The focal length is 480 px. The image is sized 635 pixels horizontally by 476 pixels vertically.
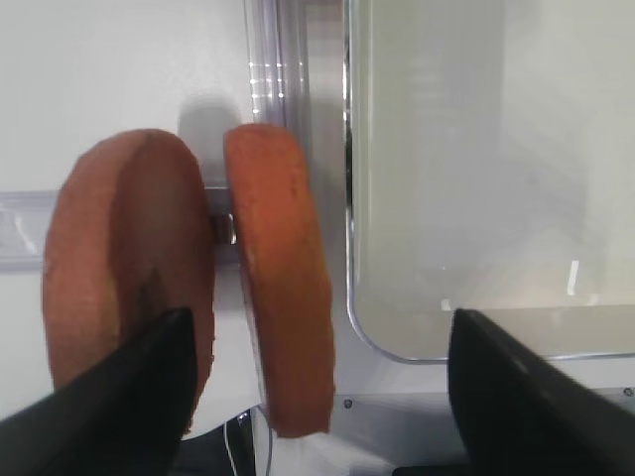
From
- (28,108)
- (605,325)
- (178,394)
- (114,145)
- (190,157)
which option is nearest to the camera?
(178,394)

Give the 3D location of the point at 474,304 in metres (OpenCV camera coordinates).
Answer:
(0.070, 0.040, 0.218)

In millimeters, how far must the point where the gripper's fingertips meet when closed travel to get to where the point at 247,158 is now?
47

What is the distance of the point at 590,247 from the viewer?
0.684 feet

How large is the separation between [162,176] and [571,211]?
6.42 inches

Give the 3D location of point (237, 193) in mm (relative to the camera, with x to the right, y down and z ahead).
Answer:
(-20, -5, 117)

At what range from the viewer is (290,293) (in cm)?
10.7

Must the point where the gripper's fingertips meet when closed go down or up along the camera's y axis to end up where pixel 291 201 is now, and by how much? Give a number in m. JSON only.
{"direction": "up", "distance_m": 0.031}

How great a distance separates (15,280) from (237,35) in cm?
14.1

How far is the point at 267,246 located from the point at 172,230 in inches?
1.88

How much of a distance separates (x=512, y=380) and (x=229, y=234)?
13.6cm

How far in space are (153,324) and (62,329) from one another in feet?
0.065

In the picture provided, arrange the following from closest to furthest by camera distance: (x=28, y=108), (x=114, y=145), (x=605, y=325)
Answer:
(x=114, y=145) → (x=28, y=108) → (x=605, y=325)

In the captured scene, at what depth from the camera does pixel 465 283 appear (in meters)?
0.215

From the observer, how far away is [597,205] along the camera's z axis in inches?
7.98

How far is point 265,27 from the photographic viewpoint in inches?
7.06

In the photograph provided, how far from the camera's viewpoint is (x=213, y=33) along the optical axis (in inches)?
7.09

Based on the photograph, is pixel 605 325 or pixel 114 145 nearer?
pixel 114 145

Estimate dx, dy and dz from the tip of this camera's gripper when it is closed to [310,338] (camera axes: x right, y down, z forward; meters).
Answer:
(-0.003, 0.000, -0.011)

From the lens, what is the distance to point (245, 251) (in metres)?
0.111

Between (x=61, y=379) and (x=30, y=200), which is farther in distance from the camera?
(x=30, y=200)

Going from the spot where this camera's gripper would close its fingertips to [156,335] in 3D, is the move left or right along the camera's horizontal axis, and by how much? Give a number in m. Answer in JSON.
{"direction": "left", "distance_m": 0.034}

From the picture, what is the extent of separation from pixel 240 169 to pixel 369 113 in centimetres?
8.4

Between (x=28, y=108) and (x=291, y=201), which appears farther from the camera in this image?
(x=28, y=108)

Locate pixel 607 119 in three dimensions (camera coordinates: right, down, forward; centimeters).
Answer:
(11.3, -3.8, 19.1)

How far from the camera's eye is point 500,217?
0.205 meters

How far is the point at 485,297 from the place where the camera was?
217 mm
